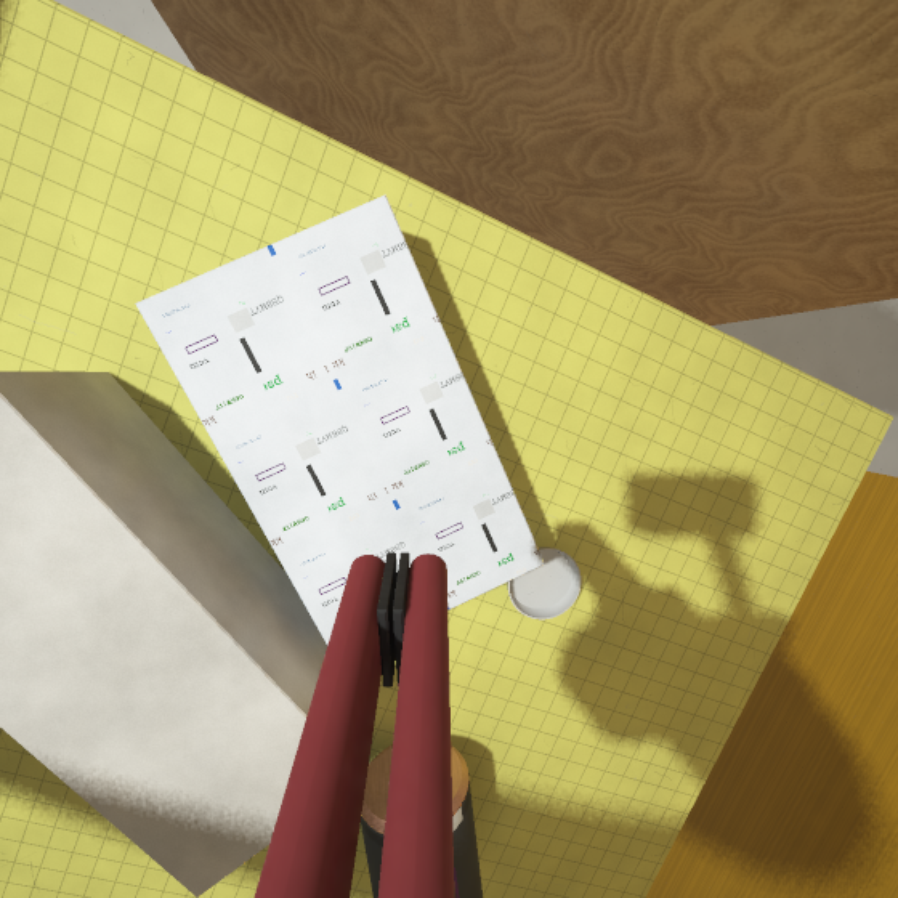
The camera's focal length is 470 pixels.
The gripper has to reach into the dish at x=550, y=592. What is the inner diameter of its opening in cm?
about 5 cm
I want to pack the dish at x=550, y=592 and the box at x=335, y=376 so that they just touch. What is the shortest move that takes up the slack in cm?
about 1 cm
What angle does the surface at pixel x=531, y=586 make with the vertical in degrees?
about 90°
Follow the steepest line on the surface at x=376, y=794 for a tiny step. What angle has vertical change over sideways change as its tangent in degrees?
about 90°
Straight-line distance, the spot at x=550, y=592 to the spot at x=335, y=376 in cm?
about 22 cm
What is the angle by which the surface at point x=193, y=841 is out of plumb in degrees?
about 90°
